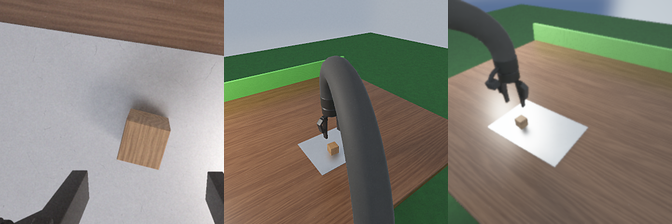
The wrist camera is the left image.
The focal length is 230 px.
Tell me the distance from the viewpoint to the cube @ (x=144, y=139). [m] around 0.184 m
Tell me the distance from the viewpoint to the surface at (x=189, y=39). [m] around 0.194 m
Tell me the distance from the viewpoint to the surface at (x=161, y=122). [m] around 0.195 m
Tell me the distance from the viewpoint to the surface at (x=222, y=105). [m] around 0.201 m
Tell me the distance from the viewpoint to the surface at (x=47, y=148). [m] around 0.245 m
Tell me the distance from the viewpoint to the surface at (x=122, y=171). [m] around 0.237 m
